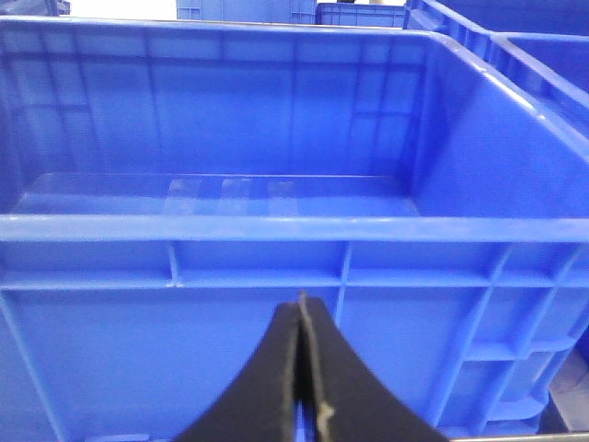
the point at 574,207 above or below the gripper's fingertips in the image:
Above.
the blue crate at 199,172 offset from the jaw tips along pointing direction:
14.6 inches.
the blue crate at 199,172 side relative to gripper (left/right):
Left.
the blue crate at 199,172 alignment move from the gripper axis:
4.0 inches left; 2.4 inches down.
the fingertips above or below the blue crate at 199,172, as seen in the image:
Below.
